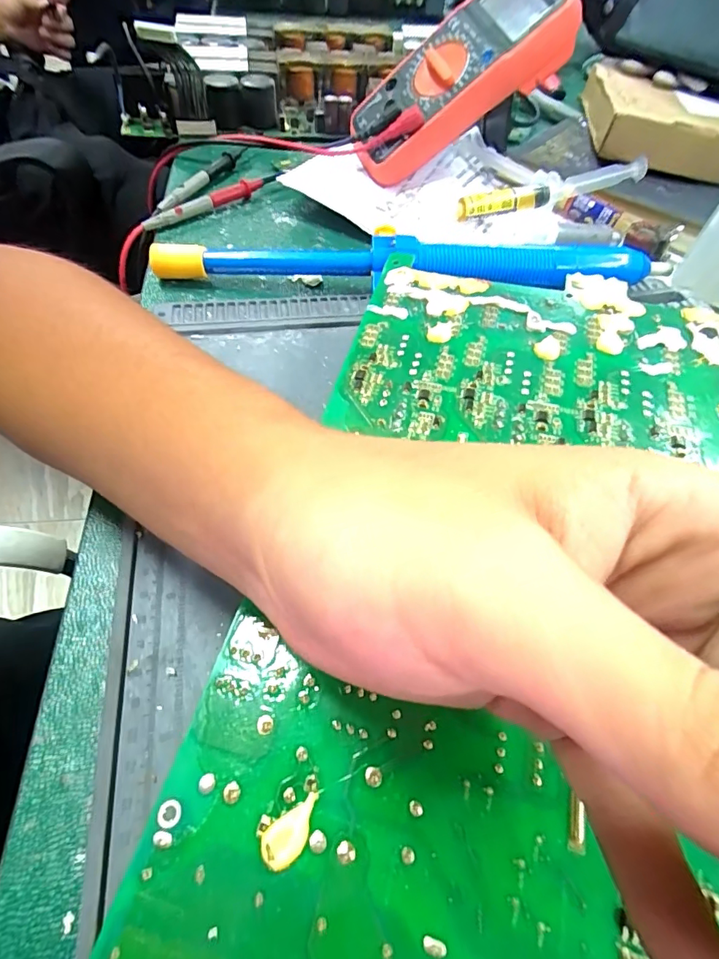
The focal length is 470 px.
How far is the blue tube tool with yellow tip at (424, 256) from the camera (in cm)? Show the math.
Edges: (150, 256), (652, 263)
Real span ≈ 31.8 cm
Apparent span = √((652 - 150)² + (263 - 256)²) = 502 px
Depth = focal length × real span / apparent span = 470 × 31.8 / 502 = 29.8 cm
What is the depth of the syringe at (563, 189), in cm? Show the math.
Edges: (457, 204), (646, 173)
Real span ≈ 14.9 cm
Apparent span = √((646 - 457)² + (204 - 173)²) = 192 px
Depth = focal length × real span / apparent span = 470 × 14.9 / 192 = 36.5 cm
